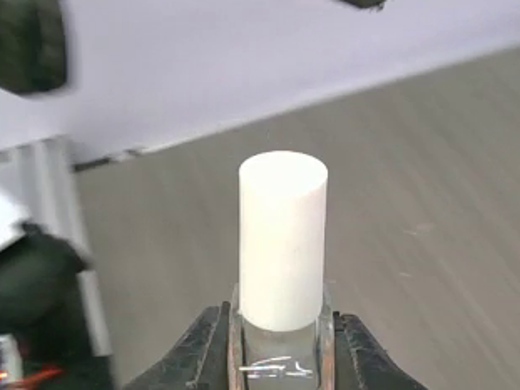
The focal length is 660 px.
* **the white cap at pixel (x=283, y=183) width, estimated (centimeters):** 1.5
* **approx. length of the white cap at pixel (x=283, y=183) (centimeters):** 3.3
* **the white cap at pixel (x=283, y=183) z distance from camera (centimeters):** 11.1
